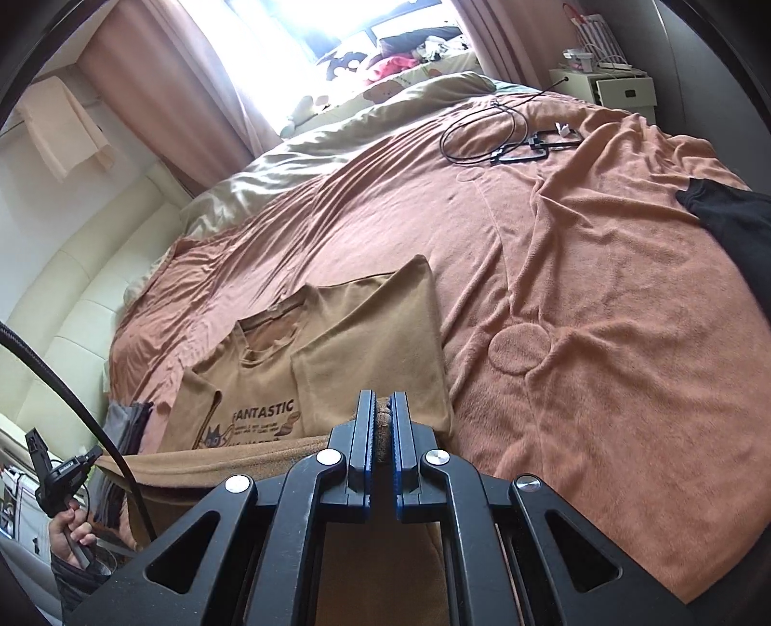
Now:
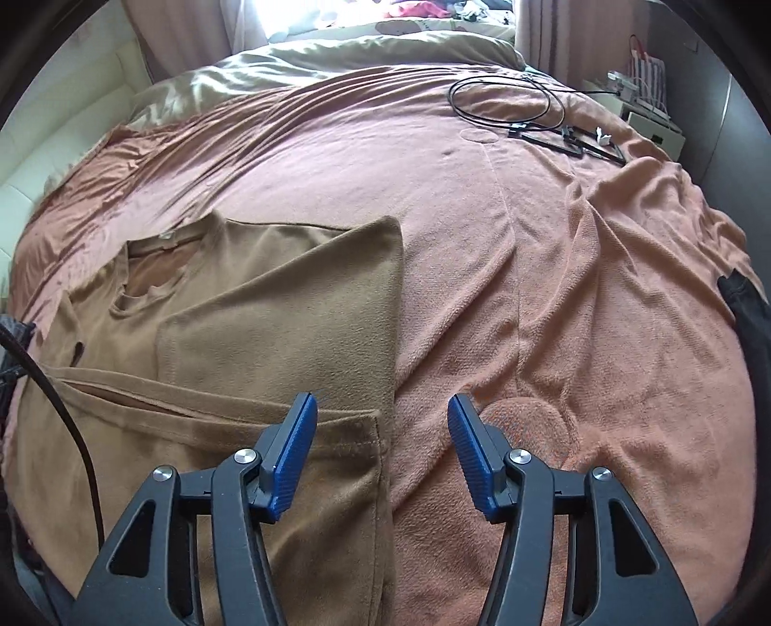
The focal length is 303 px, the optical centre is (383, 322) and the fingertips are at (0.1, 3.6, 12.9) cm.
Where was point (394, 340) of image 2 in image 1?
[437, 317]
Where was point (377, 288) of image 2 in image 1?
[421, 294]
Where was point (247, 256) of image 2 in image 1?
[341, 304]
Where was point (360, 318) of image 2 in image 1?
[415, 314]
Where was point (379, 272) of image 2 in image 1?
[420, 286]
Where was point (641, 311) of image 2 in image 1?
[597, 249]
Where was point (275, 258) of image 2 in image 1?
[358, 300]
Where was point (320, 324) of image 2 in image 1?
[394, 324]
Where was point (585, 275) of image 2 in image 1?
[543, 243]
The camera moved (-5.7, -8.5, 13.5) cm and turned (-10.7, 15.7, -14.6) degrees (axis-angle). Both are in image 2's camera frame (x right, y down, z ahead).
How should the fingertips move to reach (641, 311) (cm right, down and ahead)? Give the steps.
Same point in image 1: (597, 249)
Lens distortion: too large to triangulate
Depth by eye ≈ 16.8 cm
Right of the camera ≈ 19.7 cm
Down from the camera ≈ -0.9 cm
From the fingertips = (right, down, depth) − fingertips = (19.7, -0.9, 16.8) − (0.1, 3.6, 12.9) = (19.6, -4.5, 3.9) cm
Between the fingers? no
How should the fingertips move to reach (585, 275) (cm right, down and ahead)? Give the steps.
Same point in image 1: (543, 243)
Lens distortion: too large to triangulate
Depth by eye ≈ 19.1 cm
Right of the camera ≈ 15.4 cm
Down from the camera ≈ -3.6 cm
From the fingertips = (right, down, depth) − fingertips = (15.4, -3.6, 19.1) − (0.1, 3.6, 12.9) = (15.3, -7.2, 6.2) cm
Between the fingers? no
